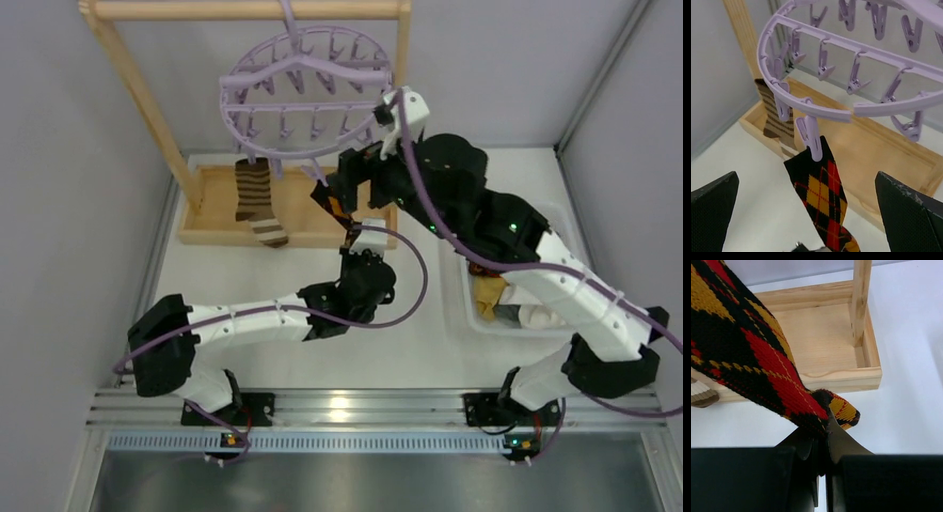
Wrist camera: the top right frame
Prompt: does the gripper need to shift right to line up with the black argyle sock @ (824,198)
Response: yes

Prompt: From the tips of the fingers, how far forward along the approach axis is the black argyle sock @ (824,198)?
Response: 0.061 m

